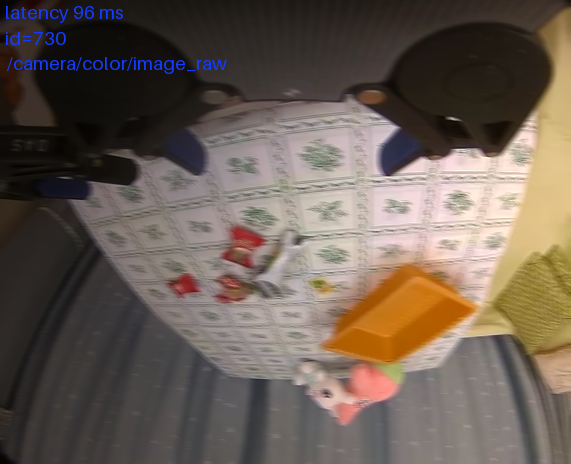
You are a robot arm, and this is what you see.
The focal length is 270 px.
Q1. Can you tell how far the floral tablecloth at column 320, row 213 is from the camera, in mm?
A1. 380 millimeters

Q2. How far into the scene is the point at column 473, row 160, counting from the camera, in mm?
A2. 294 millimeters

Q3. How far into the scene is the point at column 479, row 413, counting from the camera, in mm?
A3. 786 millimeters

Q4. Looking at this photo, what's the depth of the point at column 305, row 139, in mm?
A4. 307 millimeters

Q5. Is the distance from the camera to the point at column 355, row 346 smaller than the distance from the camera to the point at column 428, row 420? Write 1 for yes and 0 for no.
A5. 1

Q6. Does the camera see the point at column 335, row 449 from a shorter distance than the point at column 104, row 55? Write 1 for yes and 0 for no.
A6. 0

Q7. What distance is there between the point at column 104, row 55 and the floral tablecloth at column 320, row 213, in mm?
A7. 353 millimeters

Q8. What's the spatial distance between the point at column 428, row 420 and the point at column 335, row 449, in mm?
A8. 399 millimeters

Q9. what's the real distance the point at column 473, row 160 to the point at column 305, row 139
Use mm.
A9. 235 millimeters

